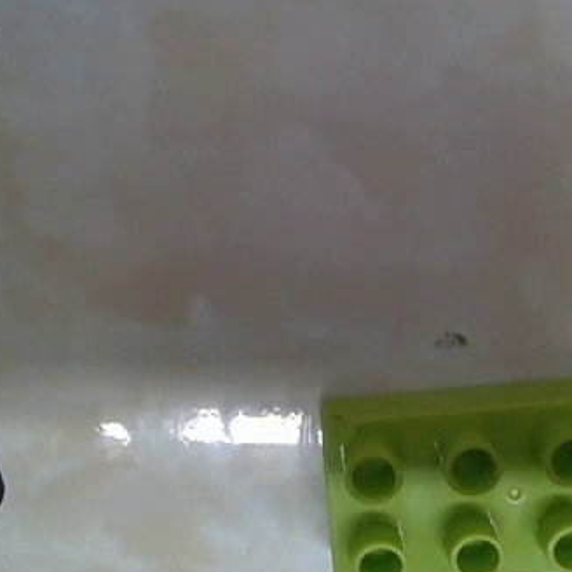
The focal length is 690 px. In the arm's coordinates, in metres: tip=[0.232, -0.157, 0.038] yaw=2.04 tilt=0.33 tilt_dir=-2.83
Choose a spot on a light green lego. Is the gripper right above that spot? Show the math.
Light green lego: pixel (482, 483)
Spot straight below the gripper: (321, 385)
Gap right in the image ≈ 0.025 m
Gap up in the image ≈ -0.012 m
Image right, in the arm's axes = (cos(yaw), sin(yaw)) = (cos(2.04), sin(2.04)) = (-0.452, 0.892)
Image up, in the arm's axes = (-sin(yaw), cos(yaw)) = (-0.892, -0.452)
Move = gap right × image right + gap up × image up = 0.025 × (-0.452, 0.892) + (-0.012) × (-0.892, -0.452) = (-0.001, 0.028) m
Target = tip + move = (0.232, -0.157) + (-0.001, 0.028) = (0.231, -0.129) m
Distance to move = √((-0.001)² + 0.028²) = 0.028 m
Lined up (within 0.02 m)? 0.028 ≥ 0.02, so no
